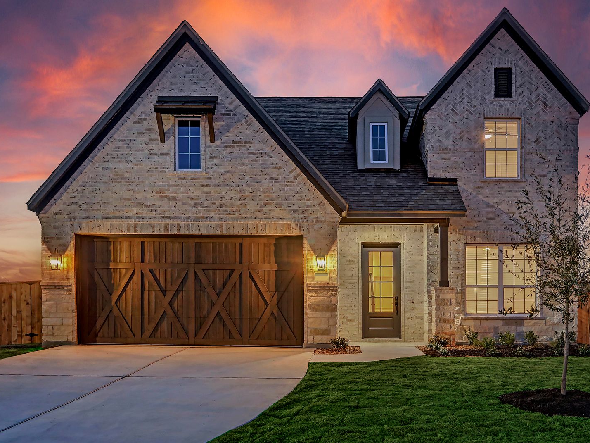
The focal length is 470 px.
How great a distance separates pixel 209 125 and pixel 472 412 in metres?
9.13

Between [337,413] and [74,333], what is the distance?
876cm

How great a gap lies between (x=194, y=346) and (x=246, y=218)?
12.1 feet

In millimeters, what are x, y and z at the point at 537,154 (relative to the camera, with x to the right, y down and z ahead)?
(6916, -1899, 13139)

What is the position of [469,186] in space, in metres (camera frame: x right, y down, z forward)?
(4.99, -1.01, 13.22)

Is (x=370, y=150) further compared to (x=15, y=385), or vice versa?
(x=370, y=150)

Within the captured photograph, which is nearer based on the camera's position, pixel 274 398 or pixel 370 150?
pixel 274 398

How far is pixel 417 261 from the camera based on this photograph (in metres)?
13.1

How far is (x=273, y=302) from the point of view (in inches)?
492

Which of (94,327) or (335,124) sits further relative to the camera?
(335,124)

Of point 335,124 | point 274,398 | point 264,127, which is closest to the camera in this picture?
point 274,398

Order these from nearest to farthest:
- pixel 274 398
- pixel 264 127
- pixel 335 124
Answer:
pixel 274 398 → pixel 264 127 → pixel 335 124

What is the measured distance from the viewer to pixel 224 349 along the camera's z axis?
1219 cm

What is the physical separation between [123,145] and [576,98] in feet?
41.4

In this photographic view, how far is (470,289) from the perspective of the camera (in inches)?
515

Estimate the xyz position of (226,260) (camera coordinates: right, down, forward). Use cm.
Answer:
(-183, 104, 1270)

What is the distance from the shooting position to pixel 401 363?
34.1ft

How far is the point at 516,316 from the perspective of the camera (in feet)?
42.1

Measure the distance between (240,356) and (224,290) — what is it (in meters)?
1.98

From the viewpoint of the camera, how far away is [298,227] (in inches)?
485

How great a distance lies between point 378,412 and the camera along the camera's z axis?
22.8 feet

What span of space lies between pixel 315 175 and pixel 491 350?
246 inches

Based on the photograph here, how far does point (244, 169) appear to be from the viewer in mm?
12486
